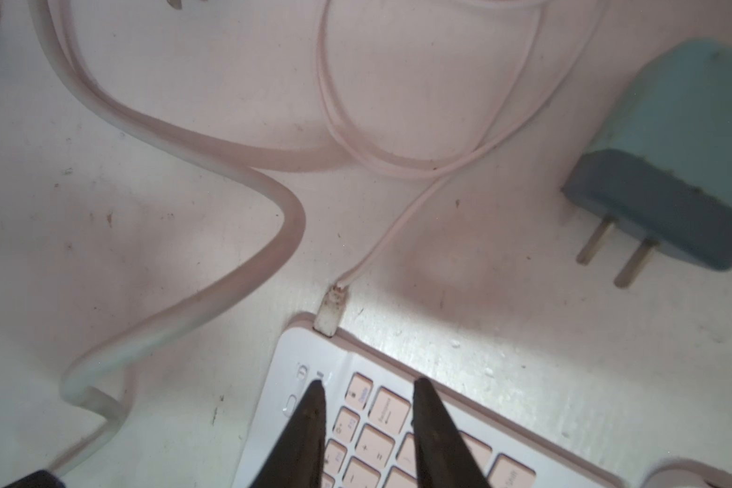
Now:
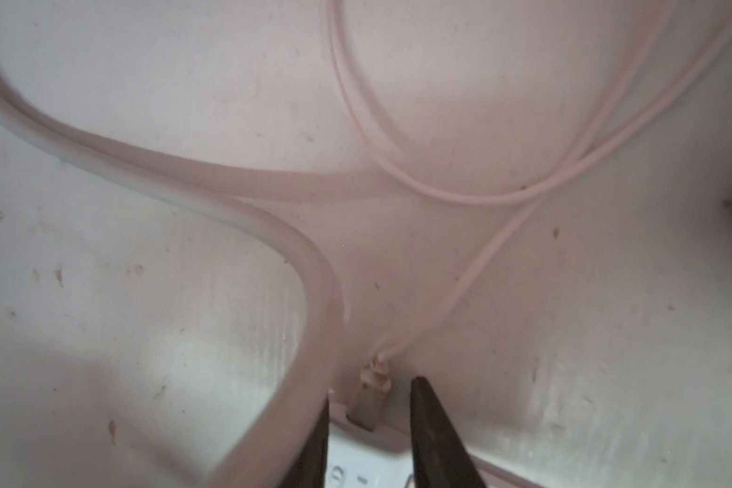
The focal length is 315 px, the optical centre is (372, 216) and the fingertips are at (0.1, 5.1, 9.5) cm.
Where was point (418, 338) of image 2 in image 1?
[365, 271]
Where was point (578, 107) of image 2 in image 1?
[472, 119]
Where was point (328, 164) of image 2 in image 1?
[311, 147]
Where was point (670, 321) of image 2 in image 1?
[526, 266]
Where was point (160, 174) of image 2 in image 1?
[193, 147]
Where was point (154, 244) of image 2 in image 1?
[184, 198]
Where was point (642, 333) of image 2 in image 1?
[509, 273]
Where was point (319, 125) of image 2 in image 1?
[306, 120]
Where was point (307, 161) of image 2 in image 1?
[297, 144]
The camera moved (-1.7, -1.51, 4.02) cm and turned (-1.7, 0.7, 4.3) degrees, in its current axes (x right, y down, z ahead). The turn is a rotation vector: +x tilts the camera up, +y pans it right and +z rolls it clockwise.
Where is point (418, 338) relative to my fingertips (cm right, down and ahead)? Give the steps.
Same point in image 1: (365, 271)
Lens distortion: small
With the camera's turn undone = (365, 271) rotated by (1.7, -0.7, -4.3) degrees = (365, 262)
Shift in y = 262 - 338 = -76 px
Pixels from centre = 262 - 216 = 46 px
Depth = (focal length × move down - pixels from centre × move ahead) / shift = (315 × (-1.51) - 46 × 4.02) / (-76) = (-475.65 - 184.92) / (-76) = -660.57 / (-76) = 8.7 cm
Right of the camera ≈ 1.3 cm
Down from the camera ≈ 3.1 cm
From the fingertips = (right, down, depth) - fingertips = (1.3, 3.1, 8.7) - (0.1, 5.1, 9.5) = (1.2, -2.0, -0.8) cm
Is that point where the fingertips would close? no
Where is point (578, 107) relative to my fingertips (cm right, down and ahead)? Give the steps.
Same point in image 1: (472, 119)
Lens distortion: small
With the camera's turn undone = (472, 119) rotated by (1.7, -0.7, -4.3) degrees = (461, 102)
Shift in x = 461 - 578 = -117 px
Pixels from centre = 461 - 372 = 89 px
Depth = (focal length × move right - pixels from centre × move ahead) / shift = (315 × (-1.7) - 89 × 4.02) / (-117) = (-535.5 - 357.78) / (-117) = -893.28 / (-117) = 7.6 cm
Right of the camera = (x - centre x) × depth / focal length = (578 - 372) × 7.6 / 315 = 5.0 cm
Down from the camera = (y - centre y) × depth / focal length = (107 - 216) × 7.6 / 315 = -2.6 cm
From the fingertips = (right, down, depth) - fingertips = (5.0, -2.6, 7.6) - (0.1, 5.1, 9.5) = (4.9, -7.7, -1.9) cm
Is that point where the fingertips would close? no
